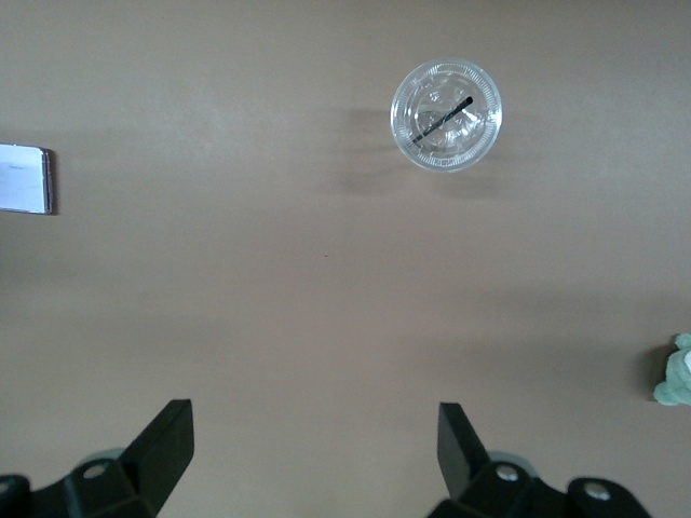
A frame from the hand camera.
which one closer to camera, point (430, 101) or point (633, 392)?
The nearer one is point (430, 101).
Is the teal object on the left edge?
No, it's on the right edge.
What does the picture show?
A plain beige-grey surface with a clear cup holding a dark stick, a phone-like device at the left edge, a teal object at the right edge, and black gripper fingers at the bottom.
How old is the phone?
Can't tell from the photo.
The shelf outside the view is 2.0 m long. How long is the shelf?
The shelf is 2.0 m long.
